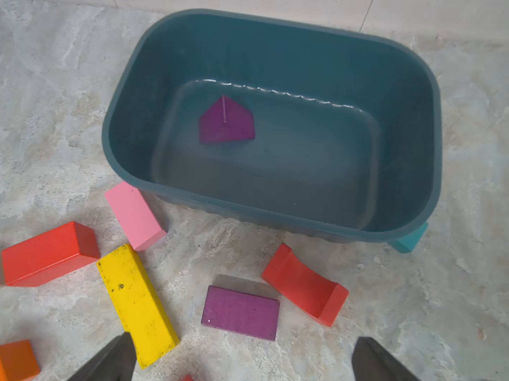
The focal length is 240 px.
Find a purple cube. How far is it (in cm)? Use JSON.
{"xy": [226, 122], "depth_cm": 22.3}
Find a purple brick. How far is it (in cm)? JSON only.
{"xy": [240, 312], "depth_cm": 19.2}
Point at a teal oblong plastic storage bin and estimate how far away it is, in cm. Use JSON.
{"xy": [335, 174], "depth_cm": 23.6}
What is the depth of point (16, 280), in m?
0.188
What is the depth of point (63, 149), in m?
0.256
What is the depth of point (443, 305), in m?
0.202
